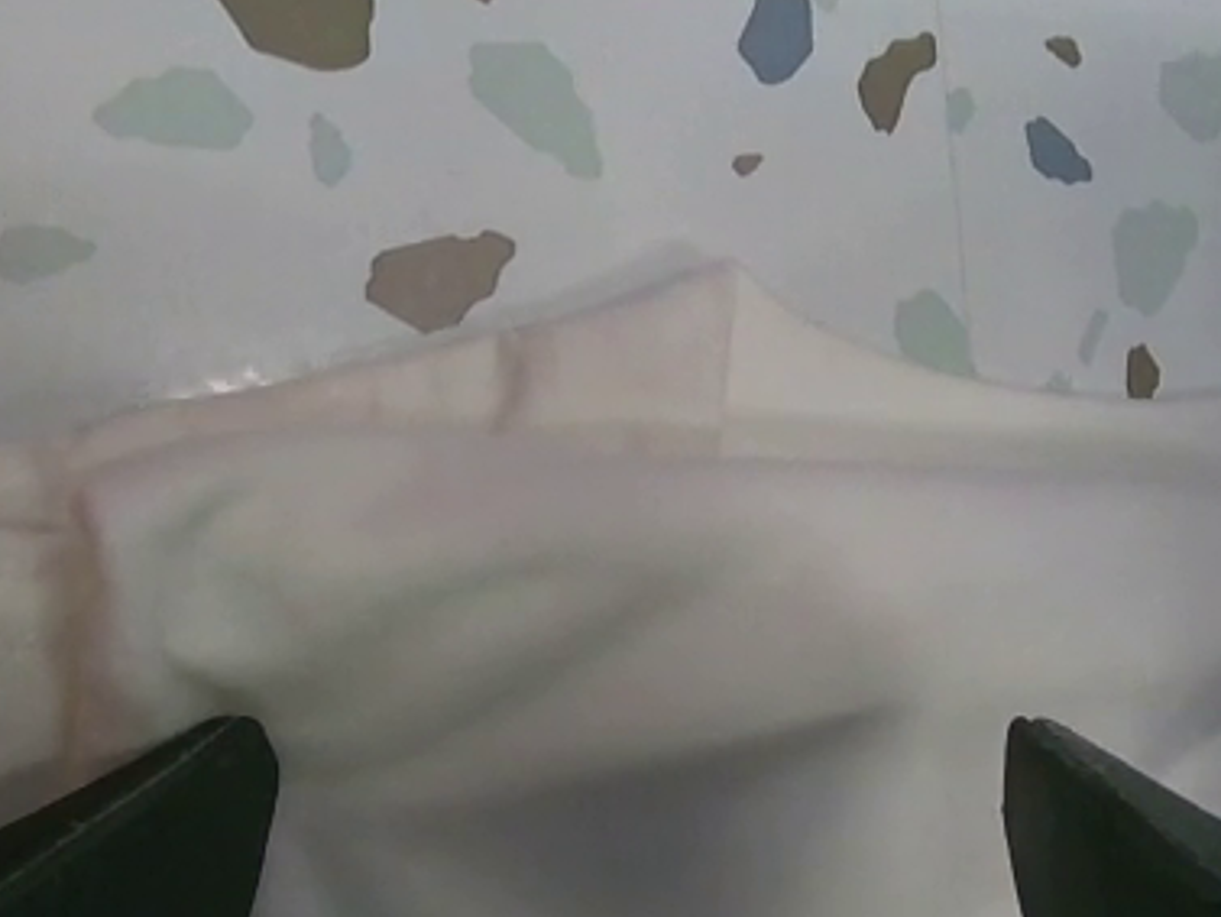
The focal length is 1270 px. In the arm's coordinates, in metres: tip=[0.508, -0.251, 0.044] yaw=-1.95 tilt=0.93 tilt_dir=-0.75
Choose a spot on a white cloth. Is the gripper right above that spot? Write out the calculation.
White cloth: at (639, 617)
Where the gripper would land: (592, 732)
Offset right in the image ≈ 0.005 m
Offset up in the image ≈ 0.014 m
Image right, in the arm's axes = (cos(yaw), sin(yaw)) = (cos(-1.95), sin(-1.95)) = (-0.370, -0.929)
Image up, in the arm's axes = (-sin(yaw), cos(yaw)) = (0.929, -0.370)
Move = offset right * image right + offset up * image up = 0.005 * (-0.370, -0.929) + 0.014 * (0.929, -0.370) = (0.011, -0.010) m
Target = tip + move = (0.508, -0.251) + (0.011, -0.010) = (0.519, -0.261) m
Distance to move = sqrt(0.011^2 + (-0.010)^2) = 0.015 m
Lined up (within 0.02 m)? 0.015 < 0.02, so yes
